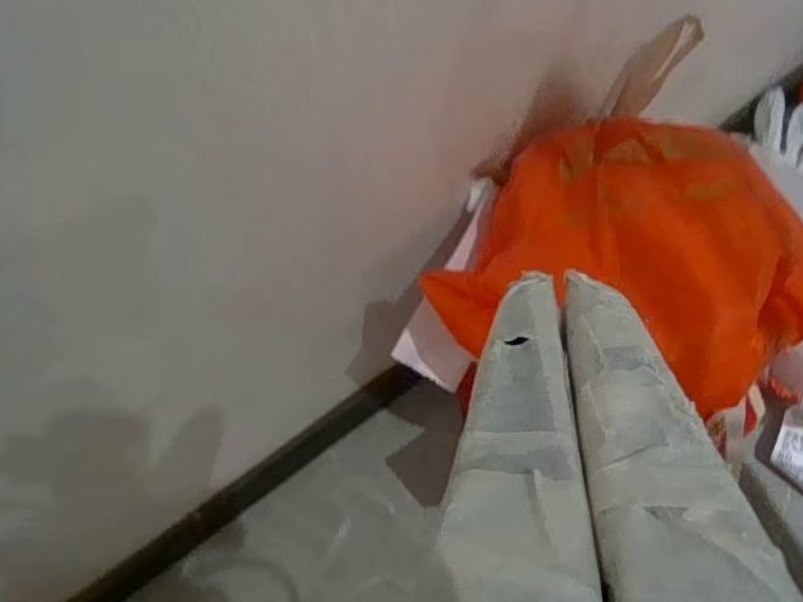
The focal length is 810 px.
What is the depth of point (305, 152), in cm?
42.0
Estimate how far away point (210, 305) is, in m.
0.469
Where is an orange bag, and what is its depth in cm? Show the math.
Position in the image: (639, 203)
Edges: (541, 138), (752, 383)
Size in pixels = √((752 − 541)² + (383 − 138)²) = 323 px
Actual size ≈ 20.0 cm
Depth = focal length × actual size ÷ size in pixels = 810 × 20.0 ÷ 323 = 50.2 cm
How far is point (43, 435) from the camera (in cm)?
46.3
